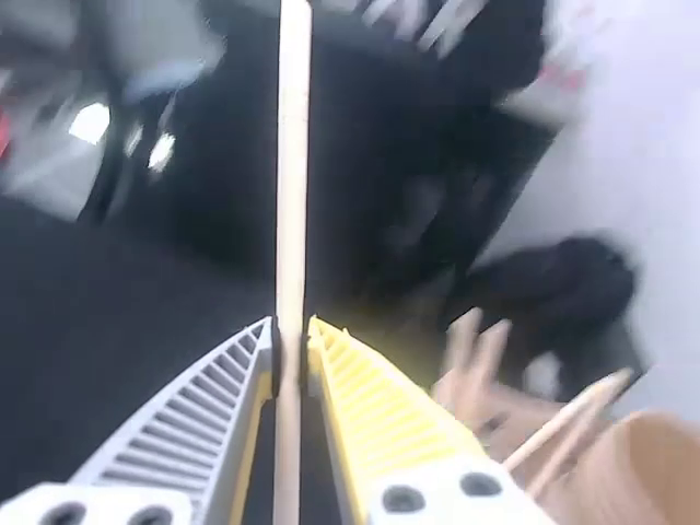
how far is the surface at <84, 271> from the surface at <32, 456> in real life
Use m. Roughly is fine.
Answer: Estimated: 0.18 meters.
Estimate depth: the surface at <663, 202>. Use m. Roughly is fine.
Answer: It's about 1.11 meters away.
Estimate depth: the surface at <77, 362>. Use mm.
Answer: I'd say 379 millimeters.
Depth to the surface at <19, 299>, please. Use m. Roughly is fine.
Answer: 0.41 meters.
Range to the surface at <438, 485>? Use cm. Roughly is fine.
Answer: Roughly 8 centimeters.
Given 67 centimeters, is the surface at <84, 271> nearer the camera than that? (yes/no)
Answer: Yes.
